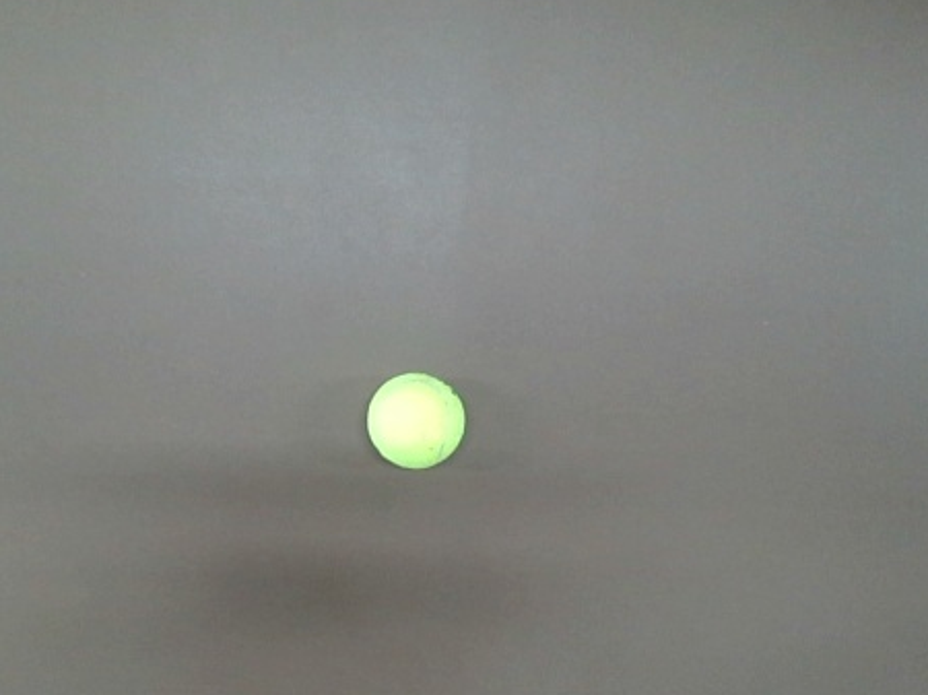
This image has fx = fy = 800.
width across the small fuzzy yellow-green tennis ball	0.07 meters
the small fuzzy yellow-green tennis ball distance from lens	0.53 meters
